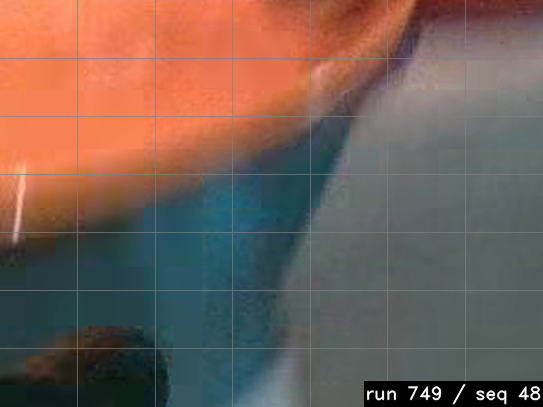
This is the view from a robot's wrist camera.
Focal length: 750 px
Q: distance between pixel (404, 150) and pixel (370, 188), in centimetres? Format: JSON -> {"answer_cm": 1.4}
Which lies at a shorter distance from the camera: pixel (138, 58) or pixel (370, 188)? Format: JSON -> {"answer": "pixel (370, 188)"}
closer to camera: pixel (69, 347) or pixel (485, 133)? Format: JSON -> {"answer": "pixel (69, 347)"}
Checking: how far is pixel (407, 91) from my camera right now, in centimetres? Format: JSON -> {"answer_cm": 22.7}
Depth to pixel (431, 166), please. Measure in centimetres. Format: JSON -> {"answer_cm": 21.6}
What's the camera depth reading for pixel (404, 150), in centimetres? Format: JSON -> {"answer_cm": 21.3}
